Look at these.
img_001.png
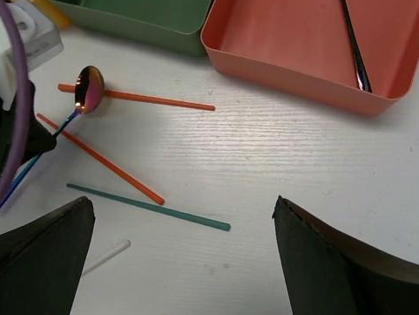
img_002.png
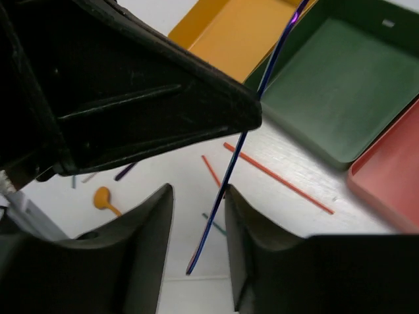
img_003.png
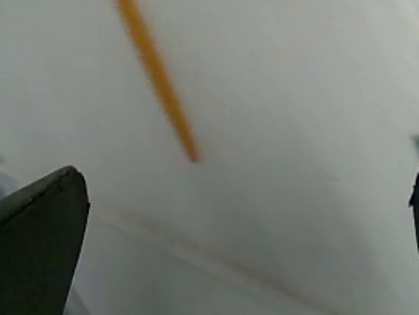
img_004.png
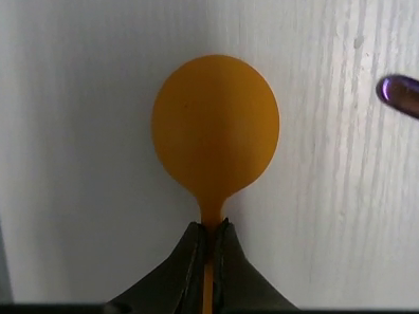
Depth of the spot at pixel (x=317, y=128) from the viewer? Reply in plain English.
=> From where the picture was taken, the spot at pixel (x=317, y=128) is about 0.140 meters away.
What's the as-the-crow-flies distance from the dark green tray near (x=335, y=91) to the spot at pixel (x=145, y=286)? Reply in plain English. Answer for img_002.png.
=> Going straight from the dark green tray near (x=335, y=91) to the spot at pixel (x=145, y=286) covers 0.387 meters.
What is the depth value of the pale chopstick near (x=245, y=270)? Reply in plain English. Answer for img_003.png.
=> The camera is separated from the pale chopstick near (x=245, y=270) by 0.283 meters.
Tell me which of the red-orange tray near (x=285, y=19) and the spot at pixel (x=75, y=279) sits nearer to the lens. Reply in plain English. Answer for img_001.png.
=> Comparing the red-orange tray near (x=285, y=19) with the spot at pixel (x=75, y=279), the nearer to the camera is the spot at pixel (x=75, y=279).
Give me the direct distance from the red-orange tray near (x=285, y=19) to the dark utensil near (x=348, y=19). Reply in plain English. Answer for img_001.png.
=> The dark utensil near (x=348, y=19) lies at a distance from the red-orange tray near (x=285, y=19) of about 0.061 meters.
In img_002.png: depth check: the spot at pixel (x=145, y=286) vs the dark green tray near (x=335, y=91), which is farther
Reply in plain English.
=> Out of the spot at pixel (x=145, y=286) and the dark green tray near (x=335, y=91), the one further from the camera is the dark green tray near (x=335, y=91).
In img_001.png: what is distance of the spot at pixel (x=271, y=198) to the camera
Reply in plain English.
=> The spot at pixel (x=271, y=198) appears at a camera distance of 0.340 meters.
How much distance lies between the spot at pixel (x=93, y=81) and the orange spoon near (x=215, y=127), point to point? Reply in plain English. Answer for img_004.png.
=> Between the spot at pixel (x=93, y=81) and the orange spoon near (x=215, y=127), the distance is 0.046 meters.
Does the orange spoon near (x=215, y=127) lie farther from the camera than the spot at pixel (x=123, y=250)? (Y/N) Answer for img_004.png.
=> N.
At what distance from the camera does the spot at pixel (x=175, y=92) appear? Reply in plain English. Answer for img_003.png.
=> By my estimate, the spot at pixel (x=175, y=92) is 0.281 meters from the camera.
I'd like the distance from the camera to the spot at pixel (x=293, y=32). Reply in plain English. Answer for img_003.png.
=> Looking through the camera, the spot at pixel (x=293, y=32) is about 0.265 meters away.
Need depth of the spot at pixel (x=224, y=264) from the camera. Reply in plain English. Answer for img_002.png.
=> In camera coordinates, the spot at pixel (x=224, y=264) has a depth of 0.373 meters.
